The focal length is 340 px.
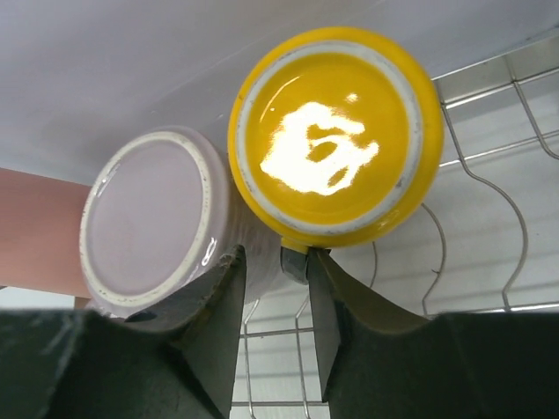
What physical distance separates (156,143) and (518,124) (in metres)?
0.231

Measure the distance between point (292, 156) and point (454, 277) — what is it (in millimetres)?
153

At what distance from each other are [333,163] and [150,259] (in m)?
0.098

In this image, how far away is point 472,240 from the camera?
221mm

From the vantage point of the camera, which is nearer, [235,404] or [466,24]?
[466,24]

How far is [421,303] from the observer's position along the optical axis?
22.5 cm

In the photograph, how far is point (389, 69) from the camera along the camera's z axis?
120 mm

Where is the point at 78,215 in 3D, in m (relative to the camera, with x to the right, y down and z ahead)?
(-0.120, 0.003, 0.203)

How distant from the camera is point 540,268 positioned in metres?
0.201

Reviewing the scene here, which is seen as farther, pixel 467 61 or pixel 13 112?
pixel 467 61

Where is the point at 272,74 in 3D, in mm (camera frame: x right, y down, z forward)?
(-3, -53, 134)

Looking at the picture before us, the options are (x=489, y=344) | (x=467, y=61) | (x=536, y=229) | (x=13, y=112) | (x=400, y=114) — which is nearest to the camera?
(x=489, y=344)

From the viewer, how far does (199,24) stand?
195mm

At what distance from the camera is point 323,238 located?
131mm

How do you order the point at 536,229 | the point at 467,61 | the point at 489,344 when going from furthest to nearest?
the point at 467,61, the point at 536,229, the point at 489,344

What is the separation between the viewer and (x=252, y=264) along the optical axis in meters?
0.182

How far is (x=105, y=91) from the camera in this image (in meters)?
0.230

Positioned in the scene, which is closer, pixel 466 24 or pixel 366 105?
pixel 366 105

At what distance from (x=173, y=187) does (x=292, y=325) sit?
149mm

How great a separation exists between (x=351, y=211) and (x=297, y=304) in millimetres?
155

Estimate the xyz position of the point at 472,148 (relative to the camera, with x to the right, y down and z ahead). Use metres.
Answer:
(0.134, -0.043, 0.236)

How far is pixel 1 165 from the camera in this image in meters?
0.275

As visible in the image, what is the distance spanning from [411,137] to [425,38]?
0.505 feet
